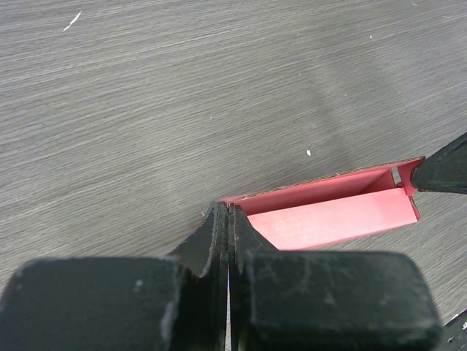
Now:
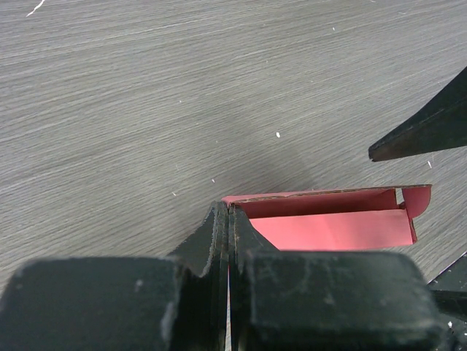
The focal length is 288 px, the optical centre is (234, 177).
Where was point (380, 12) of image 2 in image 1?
[422, 16]
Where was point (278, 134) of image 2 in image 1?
[309, 153]
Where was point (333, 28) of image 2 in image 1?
[370, 36]
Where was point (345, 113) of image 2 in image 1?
[379, 129]
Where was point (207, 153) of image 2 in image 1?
[237, 172]
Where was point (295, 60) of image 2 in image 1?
[328, 72]
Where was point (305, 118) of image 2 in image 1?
[337, 135]
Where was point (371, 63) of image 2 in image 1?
[409, 75]
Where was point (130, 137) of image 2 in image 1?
[161, 155]
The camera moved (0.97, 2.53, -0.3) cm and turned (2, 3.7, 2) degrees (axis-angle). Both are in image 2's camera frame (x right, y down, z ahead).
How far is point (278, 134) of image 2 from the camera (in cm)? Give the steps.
Match in image 1: (309, 153)
Lens distortion: small
Corrected for the turn = (309, 153) rotated by (-2, -3.7, -2) degrees = (289, 161)
Shift in y = 161 - 134 = 27 px
Pixels from centre = 161 - 177 = -16 px
Depth = (focal length * move down - pixels from centre * move ahead) / shift = (288 * 2.53 - (-16) * (-0.3)) / 27 = (728.64 - 4.8) / 27 = 723.84 / 27 = 26.8 cm
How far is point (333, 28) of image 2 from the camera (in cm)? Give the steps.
Match in image 1: (370, 36)
Lens distortion: small
Corrected for the turn = (370, 36) rotated by (-2, -3.7, -2) degrees = (341, 48)
Shift in y = 48 - 28 = 20 px
Pixels from centre = 48 - 177 = -129 px
Depth = (focal length * move down - pixels from centre * move ahead) / shift = (288 * 2.53 - (-129) * (-0.3)) / 20 = (728.64 - 38.7) / 20 = 689.94 / 20 = 34.5 cm
